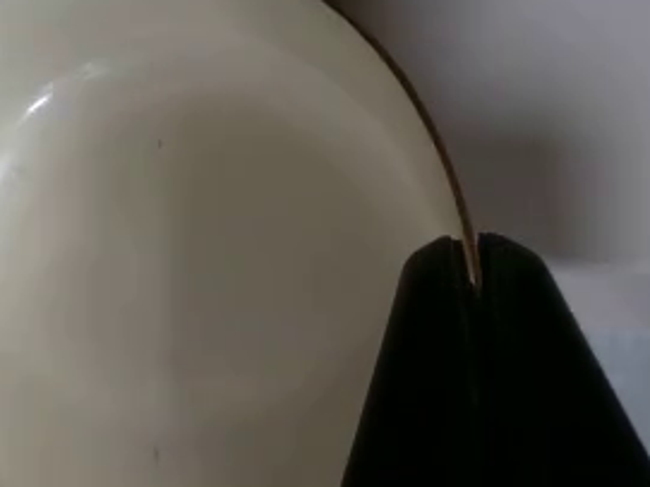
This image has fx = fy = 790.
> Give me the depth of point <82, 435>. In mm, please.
about 184 mm
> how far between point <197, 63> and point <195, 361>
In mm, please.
about 66 mm
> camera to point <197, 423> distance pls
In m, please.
about 0.179 m
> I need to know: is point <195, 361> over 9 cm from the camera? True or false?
true
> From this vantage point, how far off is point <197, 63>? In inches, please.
about 6.9 in
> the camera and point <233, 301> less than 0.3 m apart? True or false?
true
